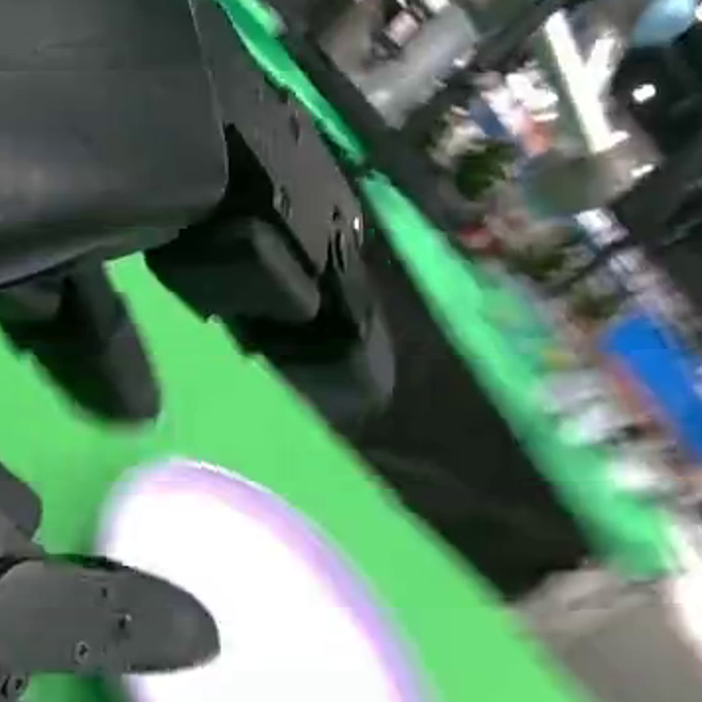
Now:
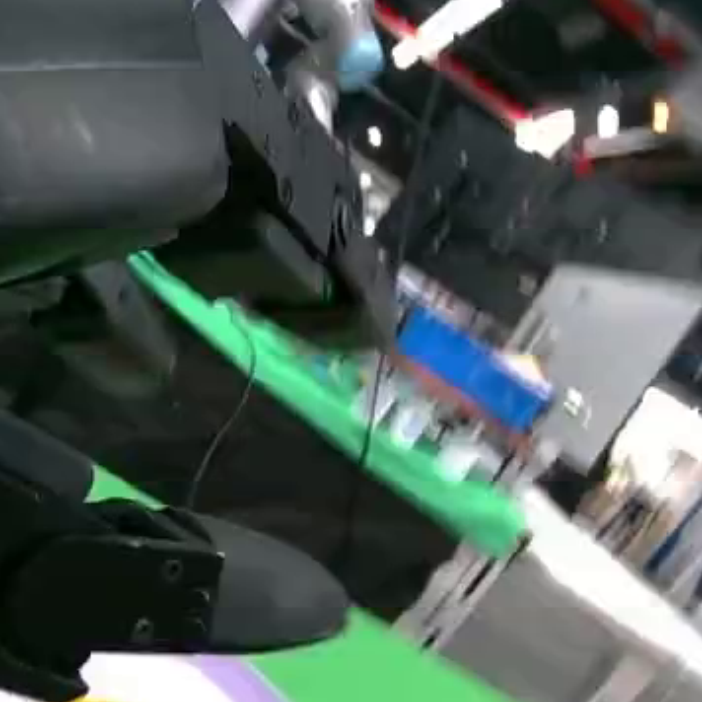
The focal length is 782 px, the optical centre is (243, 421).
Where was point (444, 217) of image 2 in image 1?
[698, 209]
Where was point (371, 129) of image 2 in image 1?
[645, 87]
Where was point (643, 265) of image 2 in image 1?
out of view
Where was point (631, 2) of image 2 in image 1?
out of view
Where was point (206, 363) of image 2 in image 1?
[404, 304]
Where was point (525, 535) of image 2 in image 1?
[673, 570]
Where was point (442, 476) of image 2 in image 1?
[607, 484]
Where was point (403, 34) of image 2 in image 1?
out of view
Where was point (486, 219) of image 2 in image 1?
out of view
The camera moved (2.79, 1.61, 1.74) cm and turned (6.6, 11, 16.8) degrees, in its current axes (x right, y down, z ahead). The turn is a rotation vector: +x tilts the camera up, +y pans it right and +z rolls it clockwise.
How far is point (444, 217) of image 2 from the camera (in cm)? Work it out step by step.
Same point in image 1: (698, 209)
Lens distortion: too large to triangulate
Depth by eye ≈ 239.4 cm
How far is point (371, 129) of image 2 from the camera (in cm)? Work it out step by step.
Same point in image 1: (645, 87)
Lens distortion: too large to triangulate
Depth by eye ≈ 492.7 cm
